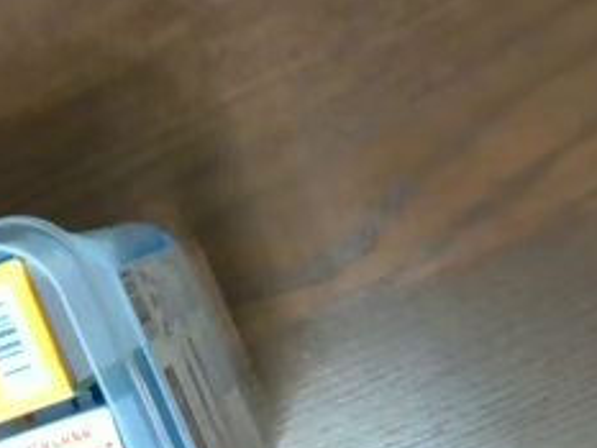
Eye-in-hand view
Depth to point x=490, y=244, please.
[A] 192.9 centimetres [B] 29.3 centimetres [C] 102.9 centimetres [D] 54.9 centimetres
[B]

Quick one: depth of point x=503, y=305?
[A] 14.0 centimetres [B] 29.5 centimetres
[B]

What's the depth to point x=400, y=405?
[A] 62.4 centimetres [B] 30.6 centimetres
[B]

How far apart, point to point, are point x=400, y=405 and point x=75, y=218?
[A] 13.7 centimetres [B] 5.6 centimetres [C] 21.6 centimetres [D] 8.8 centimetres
[A]

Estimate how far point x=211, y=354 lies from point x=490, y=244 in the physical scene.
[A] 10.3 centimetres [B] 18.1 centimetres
[A]

